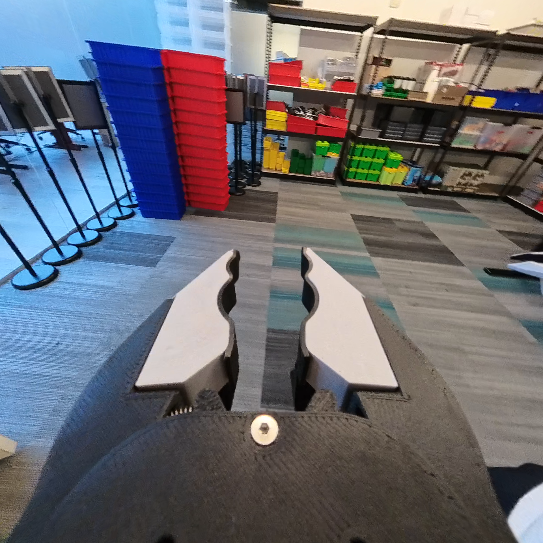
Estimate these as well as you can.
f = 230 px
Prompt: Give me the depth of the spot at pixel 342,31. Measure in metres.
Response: Maybe 3.00 m.

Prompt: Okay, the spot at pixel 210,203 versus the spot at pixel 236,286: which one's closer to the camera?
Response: The spot at pixel 236,286, it seems.

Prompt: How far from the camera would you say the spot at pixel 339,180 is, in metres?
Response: Around 3.81 m.

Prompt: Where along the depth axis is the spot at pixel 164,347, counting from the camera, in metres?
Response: The spot at pixel 164,347 sits about 0.07 m away.

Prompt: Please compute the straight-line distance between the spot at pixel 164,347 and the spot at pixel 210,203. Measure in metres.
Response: They're about 2.69 m apart.

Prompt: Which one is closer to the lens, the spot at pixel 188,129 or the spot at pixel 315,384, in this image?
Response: Pretty sure it's the spot at pixel 315,384.

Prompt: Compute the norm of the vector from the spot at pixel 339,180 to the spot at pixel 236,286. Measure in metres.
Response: The distance is about 3.01 m.

